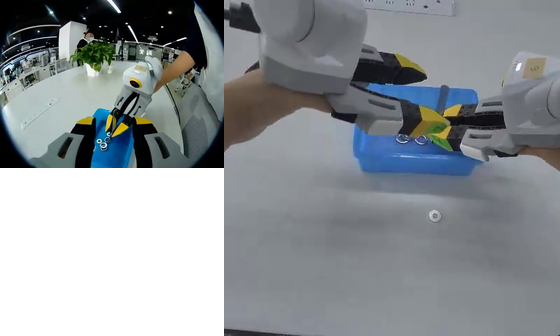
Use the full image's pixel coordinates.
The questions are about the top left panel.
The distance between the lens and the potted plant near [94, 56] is 523 mm.
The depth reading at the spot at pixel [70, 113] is 246 mm.
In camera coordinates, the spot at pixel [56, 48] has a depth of 3962 mm.
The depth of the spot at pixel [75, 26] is 2151 mm.
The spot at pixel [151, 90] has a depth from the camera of 137 mm.
